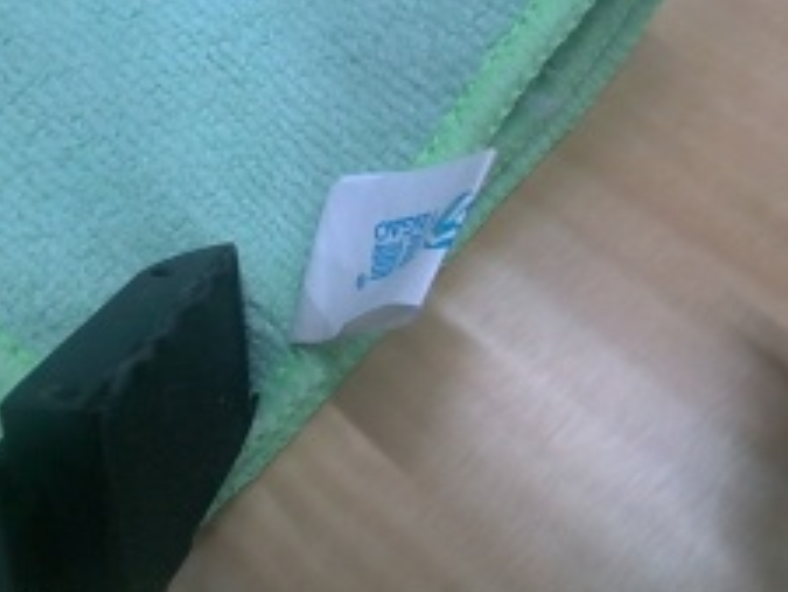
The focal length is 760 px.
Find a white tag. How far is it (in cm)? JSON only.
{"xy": [394, 215], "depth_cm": 8.8}
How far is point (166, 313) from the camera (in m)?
0.073
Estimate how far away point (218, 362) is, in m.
0.080
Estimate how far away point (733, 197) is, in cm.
11.8
